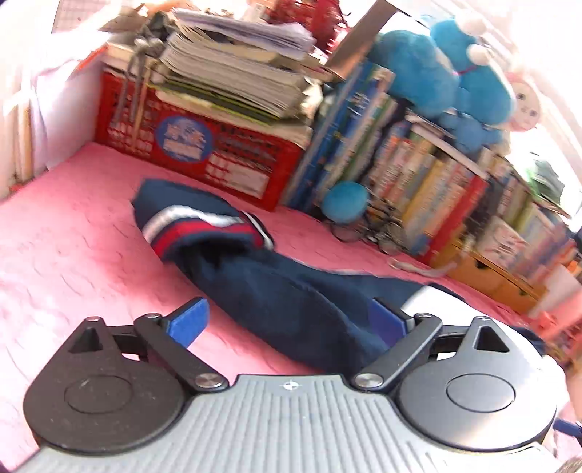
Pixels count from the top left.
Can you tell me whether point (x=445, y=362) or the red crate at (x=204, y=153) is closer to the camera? point (x=445, y=362)
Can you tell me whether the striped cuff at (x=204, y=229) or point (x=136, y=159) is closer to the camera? striped cuff at (x=204, y=229)
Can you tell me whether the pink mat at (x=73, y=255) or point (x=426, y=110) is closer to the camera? pink mat at (x=73, y=255)
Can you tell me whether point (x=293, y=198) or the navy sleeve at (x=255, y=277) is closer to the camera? navy sleeve at (x=255, y=277)
